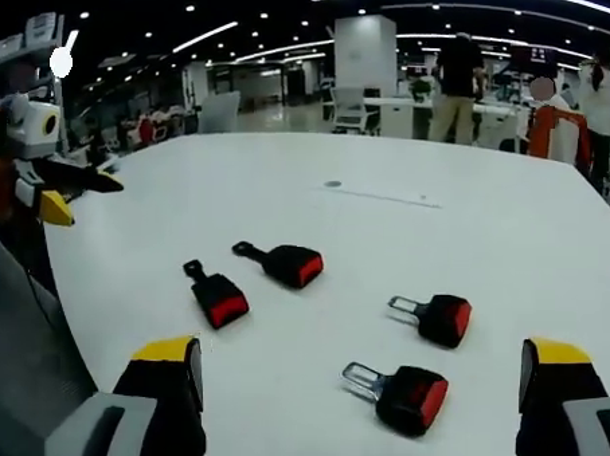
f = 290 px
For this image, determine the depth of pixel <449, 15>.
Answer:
3.77 m
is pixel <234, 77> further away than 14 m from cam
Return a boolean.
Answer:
False
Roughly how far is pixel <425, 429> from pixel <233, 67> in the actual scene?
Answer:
7.07 m
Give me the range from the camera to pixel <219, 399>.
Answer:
0.23 m
